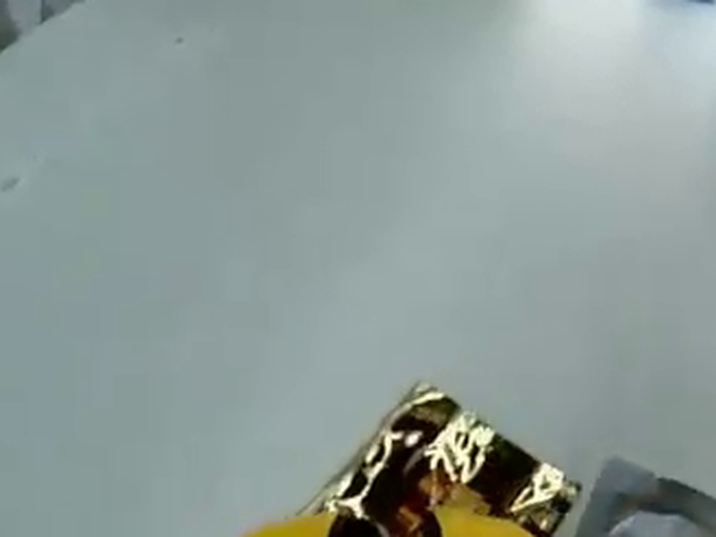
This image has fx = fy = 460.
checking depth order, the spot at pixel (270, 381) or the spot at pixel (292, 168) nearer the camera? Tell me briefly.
the spot at pixel (270, 381)
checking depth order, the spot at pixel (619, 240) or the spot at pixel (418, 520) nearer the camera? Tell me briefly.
the spot at pixel (418, 520)
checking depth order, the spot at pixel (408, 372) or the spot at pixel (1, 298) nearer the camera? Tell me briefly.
the spot at pixel (408, 372)
